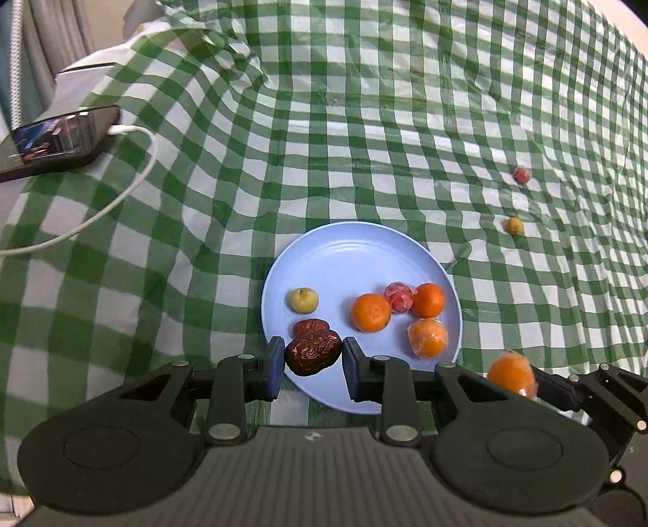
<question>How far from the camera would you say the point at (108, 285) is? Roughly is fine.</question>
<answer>18 cm.</answer>
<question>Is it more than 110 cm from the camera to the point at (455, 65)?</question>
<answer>No.</answer>
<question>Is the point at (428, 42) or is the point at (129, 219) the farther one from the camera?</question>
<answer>The point at (428, 42).</answer>
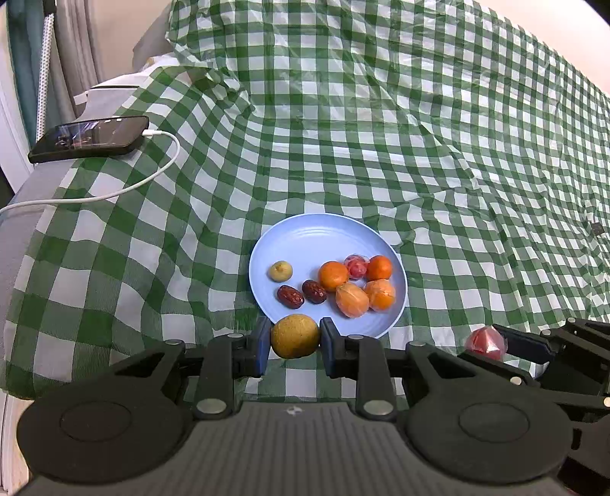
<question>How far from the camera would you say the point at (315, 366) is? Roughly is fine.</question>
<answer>29 cm.</answer>
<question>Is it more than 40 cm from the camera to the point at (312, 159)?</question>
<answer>Yes.</answer>
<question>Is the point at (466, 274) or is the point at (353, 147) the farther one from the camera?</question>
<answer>The point at (353, 147).</answer>
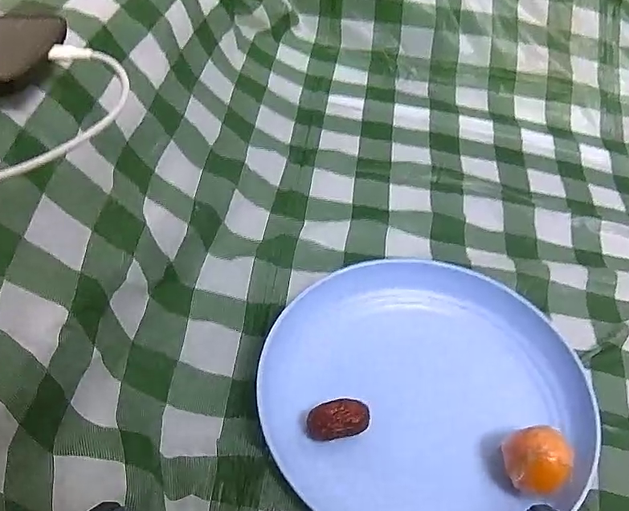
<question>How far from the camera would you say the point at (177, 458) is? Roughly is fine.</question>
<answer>28 cm.</answer>
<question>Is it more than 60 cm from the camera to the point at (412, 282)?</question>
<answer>No.</answer>
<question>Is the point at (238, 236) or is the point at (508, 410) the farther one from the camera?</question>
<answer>The point at (238, 236).</answer>
